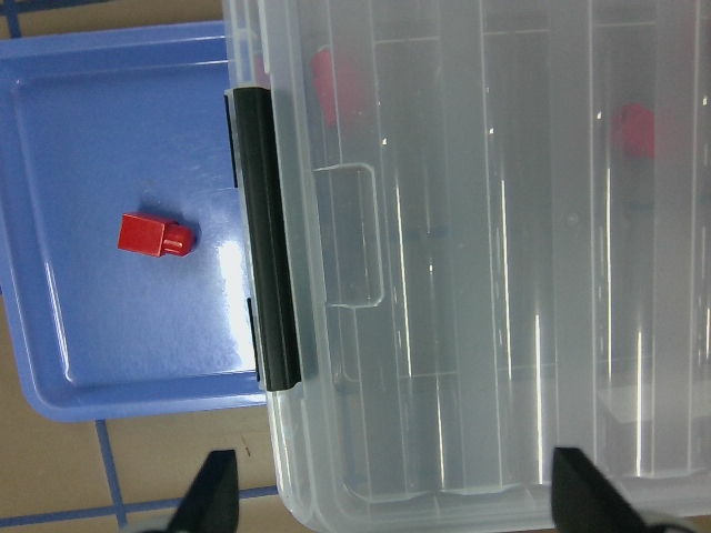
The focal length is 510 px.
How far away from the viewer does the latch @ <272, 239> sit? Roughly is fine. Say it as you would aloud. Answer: thirty centimetres
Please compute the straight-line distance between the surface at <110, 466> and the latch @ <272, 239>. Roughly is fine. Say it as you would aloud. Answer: thirty-five centimetres
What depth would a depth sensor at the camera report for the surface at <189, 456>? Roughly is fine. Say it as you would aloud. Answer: fifty centimetres
